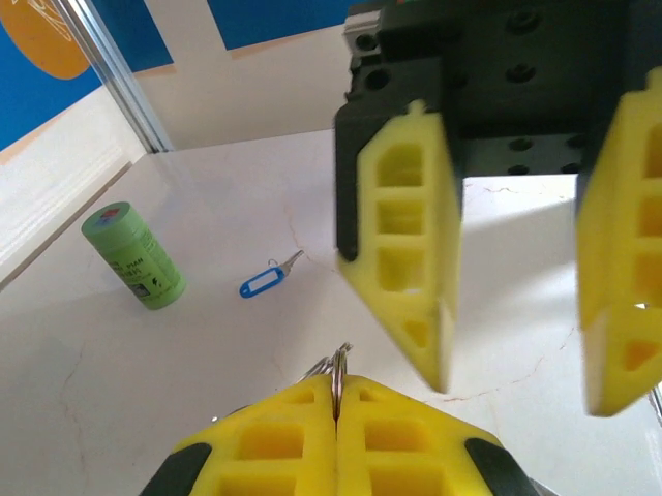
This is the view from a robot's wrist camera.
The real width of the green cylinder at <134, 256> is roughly 0.049 meters.
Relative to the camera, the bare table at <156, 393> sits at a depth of 0.346 meters.
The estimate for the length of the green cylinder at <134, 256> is 0.115 meters.
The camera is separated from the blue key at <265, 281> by 0.411 meters.
